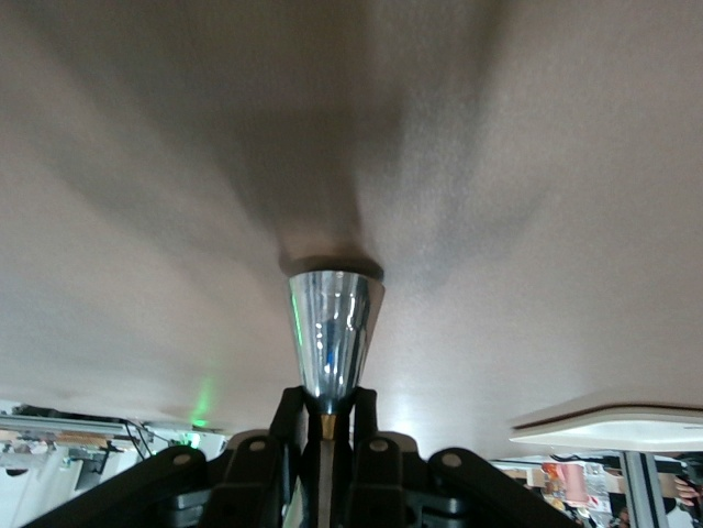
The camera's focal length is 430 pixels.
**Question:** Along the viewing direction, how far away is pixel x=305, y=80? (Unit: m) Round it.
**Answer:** Depth: 0.08 metres.

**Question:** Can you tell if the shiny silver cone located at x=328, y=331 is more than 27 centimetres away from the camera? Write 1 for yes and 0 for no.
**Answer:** 0

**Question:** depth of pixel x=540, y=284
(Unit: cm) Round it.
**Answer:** Its depth is about 16 centimetres.

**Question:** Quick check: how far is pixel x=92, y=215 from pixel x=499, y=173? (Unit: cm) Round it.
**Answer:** I get 13 centimetres.

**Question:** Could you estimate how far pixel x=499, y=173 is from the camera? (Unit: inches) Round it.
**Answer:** Its depth is about 4 inches.

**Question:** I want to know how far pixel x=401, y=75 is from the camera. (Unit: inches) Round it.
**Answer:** It's roughly 3 inches from the lens.

